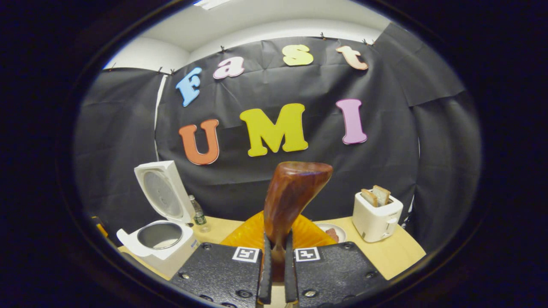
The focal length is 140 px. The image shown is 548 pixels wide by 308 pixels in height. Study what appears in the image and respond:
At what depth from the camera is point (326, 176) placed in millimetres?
72

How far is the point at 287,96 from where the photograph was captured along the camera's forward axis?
71.1 centimetres

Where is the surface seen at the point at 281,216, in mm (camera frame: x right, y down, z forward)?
(4, 41, 77)

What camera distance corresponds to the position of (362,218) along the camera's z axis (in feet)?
1.262

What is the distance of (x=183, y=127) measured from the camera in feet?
2.511

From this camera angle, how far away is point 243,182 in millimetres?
801

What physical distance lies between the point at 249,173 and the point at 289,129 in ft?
1.205

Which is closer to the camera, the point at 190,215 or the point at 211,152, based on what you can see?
the point at 190,215

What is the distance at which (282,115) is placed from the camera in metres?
0.734

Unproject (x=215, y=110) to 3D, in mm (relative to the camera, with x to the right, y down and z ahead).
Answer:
(-373, -322, 740)

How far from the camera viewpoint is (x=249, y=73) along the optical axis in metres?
0.715

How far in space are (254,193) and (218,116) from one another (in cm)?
57.6

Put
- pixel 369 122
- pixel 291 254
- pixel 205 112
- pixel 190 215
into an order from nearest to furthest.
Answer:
pixel 291 254, pixel 190 215, pixel 369 122, pixel 205 112

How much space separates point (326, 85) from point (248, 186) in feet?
2.735

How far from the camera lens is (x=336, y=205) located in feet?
2.447

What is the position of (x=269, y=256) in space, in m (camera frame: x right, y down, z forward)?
(-0.004, 0.071, 0.064)

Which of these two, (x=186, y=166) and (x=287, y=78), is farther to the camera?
(x=186, y=166)

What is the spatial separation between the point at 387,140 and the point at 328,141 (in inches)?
16.03

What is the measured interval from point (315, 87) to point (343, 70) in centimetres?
26.5

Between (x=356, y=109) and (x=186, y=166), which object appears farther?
(x=186, y=166)

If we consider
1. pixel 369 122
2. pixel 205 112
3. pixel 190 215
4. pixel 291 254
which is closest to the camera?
pixel 291 254

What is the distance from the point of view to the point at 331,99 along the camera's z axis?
2.232 feet

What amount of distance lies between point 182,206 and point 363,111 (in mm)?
980
